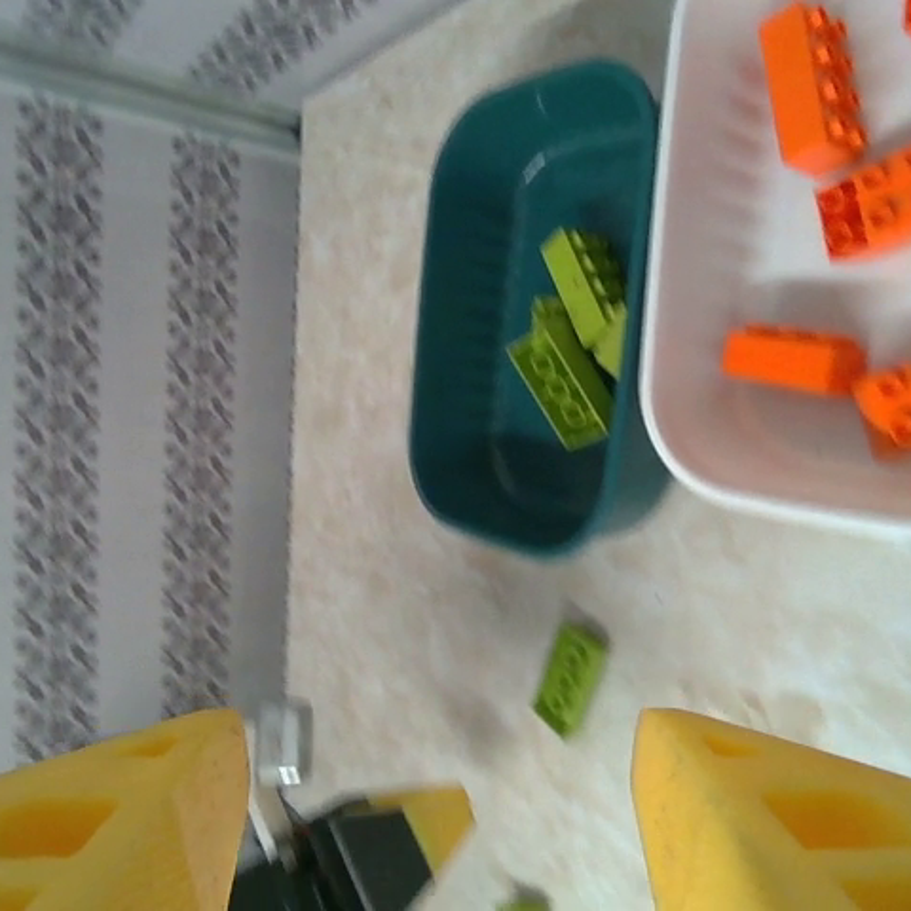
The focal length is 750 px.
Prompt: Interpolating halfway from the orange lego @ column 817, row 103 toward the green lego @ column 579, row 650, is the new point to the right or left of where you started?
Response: Left

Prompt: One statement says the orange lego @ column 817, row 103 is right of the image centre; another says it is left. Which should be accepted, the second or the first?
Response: The first

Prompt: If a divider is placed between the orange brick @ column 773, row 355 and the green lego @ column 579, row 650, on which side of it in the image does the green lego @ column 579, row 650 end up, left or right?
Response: Left

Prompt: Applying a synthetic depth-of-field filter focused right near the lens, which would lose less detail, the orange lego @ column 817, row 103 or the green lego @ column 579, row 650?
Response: The orange lego

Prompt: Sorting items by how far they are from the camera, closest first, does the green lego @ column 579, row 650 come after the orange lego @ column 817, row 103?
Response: Yes

